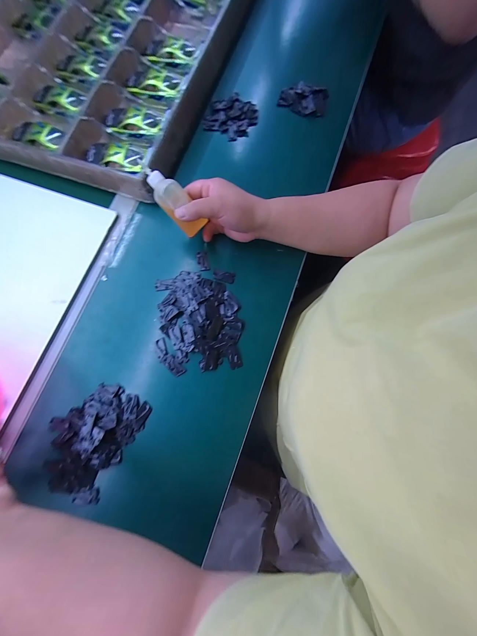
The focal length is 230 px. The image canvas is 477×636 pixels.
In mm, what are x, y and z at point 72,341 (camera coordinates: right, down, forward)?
(-258, 36, 363)

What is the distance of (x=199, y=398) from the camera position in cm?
35.3

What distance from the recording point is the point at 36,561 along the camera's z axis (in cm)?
18.9

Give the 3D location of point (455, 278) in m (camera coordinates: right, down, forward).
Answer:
(0.167, -0.030, 0.180)

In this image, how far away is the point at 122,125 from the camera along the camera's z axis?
1.305 ft

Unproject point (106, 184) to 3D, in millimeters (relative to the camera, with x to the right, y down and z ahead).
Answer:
(-222, -224, 392)

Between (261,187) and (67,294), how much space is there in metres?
0.517

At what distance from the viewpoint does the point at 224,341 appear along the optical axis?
0.343 m

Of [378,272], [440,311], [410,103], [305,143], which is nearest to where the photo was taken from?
[440,311]

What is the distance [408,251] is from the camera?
216 millimetres

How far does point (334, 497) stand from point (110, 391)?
30.6cm

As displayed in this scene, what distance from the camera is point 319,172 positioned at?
1.959 feet

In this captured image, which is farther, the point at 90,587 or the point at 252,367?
the point at 252,367

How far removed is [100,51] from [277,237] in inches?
20.25

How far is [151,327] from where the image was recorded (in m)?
0.358

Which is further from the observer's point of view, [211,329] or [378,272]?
[211,329]

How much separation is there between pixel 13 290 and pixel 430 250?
0.552m

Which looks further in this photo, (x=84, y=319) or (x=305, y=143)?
(x=305, y=143)

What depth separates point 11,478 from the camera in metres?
0.316

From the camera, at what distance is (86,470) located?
0.307m

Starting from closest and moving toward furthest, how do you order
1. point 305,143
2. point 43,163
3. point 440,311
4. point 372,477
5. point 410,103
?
point 372,477 < point 440,311 < point 43,163 < point 305,143 < point 410,103

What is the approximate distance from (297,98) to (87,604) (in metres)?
0.696

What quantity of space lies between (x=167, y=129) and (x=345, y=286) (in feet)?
1.217
